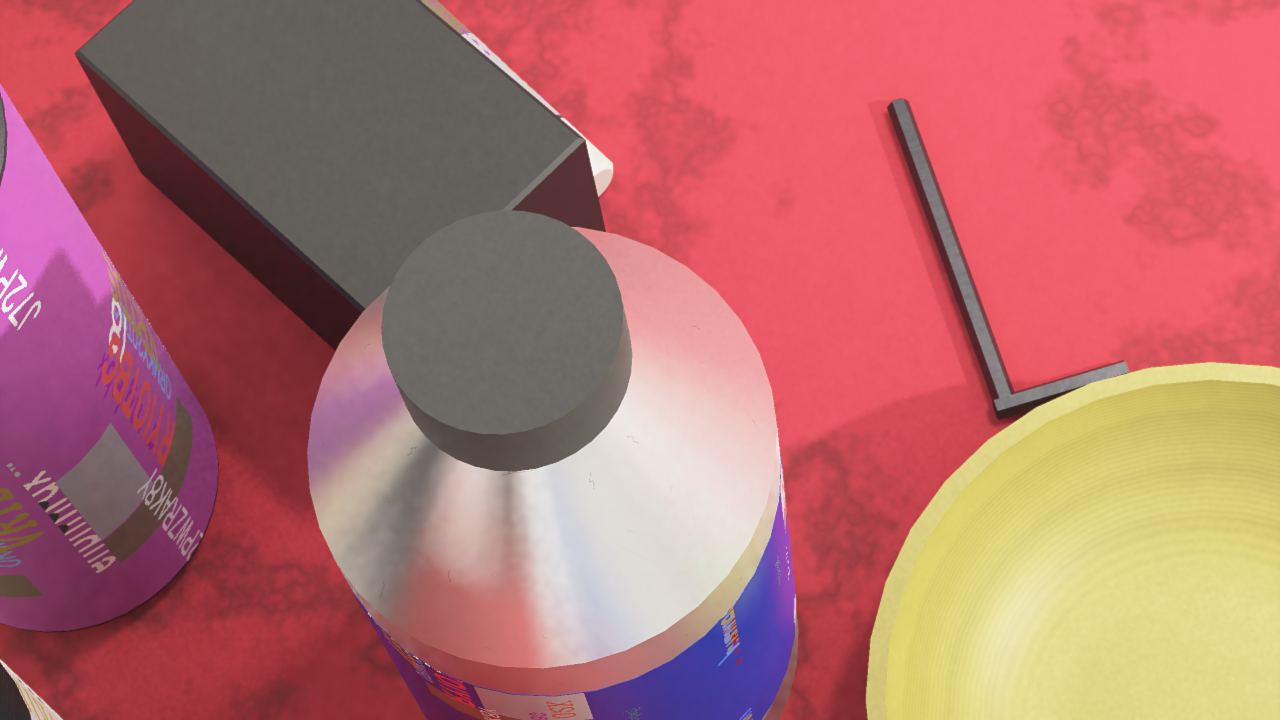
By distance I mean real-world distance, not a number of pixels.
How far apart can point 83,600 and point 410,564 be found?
11.3 cm

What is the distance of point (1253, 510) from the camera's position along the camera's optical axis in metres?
0.46

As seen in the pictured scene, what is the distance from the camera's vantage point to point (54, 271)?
38.7cm

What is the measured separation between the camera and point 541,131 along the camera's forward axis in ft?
1.48

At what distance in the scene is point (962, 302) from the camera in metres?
0.48

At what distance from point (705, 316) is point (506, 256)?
4.2 cm

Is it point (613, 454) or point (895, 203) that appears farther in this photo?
point (895, 203)

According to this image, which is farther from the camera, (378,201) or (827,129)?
(827,129)

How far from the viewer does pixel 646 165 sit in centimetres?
50.1

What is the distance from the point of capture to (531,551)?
1.176 ft

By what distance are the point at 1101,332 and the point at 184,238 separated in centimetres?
16.4

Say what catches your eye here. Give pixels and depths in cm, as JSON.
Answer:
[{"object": "hex key", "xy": [968, 288], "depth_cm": 48.3}]

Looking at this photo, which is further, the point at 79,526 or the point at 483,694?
the point at 79,526

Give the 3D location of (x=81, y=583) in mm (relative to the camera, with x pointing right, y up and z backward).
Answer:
(-91, -36, -453)

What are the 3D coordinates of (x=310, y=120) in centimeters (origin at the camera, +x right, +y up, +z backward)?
(-5.4, 3.9, -45.7)

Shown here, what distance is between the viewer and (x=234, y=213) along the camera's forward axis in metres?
0.46

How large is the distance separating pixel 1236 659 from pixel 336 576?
151mm

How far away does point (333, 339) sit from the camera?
1.586 feet
